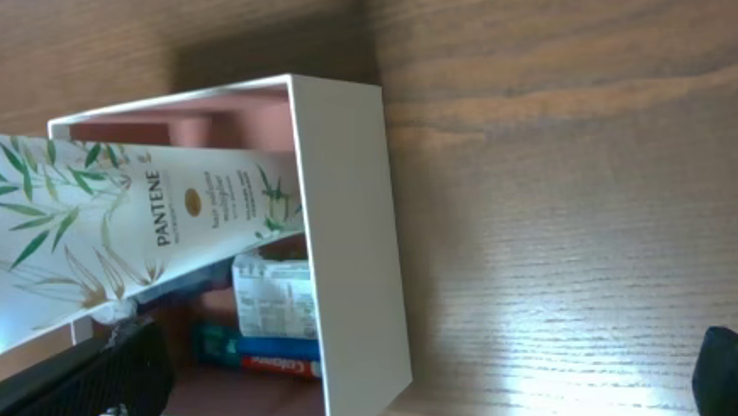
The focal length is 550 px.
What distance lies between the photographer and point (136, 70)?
0.448m

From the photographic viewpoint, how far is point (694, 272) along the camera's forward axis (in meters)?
0.270

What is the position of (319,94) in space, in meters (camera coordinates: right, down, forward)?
(-0.025, -0.060, 0.288)

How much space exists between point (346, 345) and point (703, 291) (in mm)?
187

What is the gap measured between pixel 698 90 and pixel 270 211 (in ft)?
0.750

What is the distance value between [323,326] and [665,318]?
0.178 metres

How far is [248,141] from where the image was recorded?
0.400 meters

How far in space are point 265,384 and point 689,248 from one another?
0.272m

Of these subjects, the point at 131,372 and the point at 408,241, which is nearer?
the point at 131,372

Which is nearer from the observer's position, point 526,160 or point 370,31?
point 526,160

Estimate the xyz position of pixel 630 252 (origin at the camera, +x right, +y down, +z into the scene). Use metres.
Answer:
(0.140, 0.024, 0.285)

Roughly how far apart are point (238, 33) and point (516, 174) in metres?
0.223

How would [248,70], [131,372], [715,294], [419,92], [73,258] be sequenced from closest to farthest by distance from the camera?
[131,372]
[73,258]
[715,294]
[419,92]
[248,70]

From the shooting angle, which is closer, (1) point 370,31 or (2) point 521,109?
(2) point 521,109

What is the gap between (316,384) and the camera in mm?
363

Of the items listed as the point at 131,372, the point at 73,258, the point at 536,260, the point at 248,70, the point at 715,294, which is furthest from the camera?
the point at 248,70

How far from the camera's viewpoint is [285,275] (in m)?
0.365

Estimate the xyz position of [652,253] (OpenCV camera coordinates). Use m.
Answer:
(0.150, 0.024, 0.279)

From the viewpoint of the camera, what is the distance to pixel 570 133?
0.956 feet

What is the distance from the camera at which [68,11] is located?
48.0cm

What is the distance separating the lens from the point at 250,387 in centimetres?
37.6

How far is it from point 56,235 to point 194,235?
5.6 cm

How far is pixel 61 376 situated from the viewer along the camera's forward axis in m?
0.073
